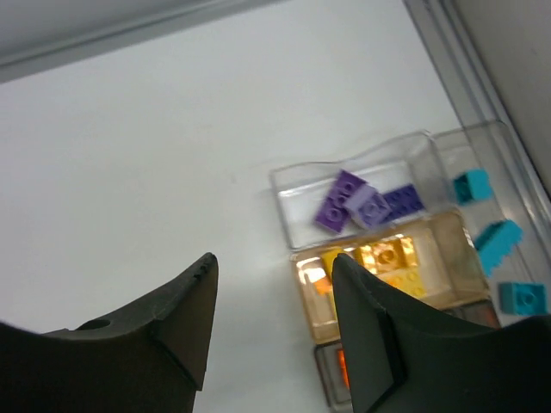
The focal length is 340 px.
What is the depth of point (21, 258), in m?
0.377
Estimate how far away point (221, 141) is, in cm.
39.7
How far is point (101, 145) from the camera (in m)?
0.403
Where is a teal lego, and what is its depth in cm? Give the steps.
Pixel: (496, 241)
Edge pixels: (482, 233), (507, 255)
Span in pixels = √((507 - 482)² + (255 - 233)²) = 33 px
Physical span ≈ 3.3 cm
Depth = focal length · physical span / span in pixels = 340 · 3.3 / 33 = 34.0 cm
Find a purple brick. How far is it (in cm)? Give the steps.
Pixel: (331, 215)
Edge pixels: (326, 228), (354, 176)
Span in pixels = √((354 - 326)² + (228 - 176)²) = 59 px
Physical span ≈ 6.4 cm
Depth = focal length · physical span / span in pixels = 340 · 6.4 / 59 = 36.9 cm
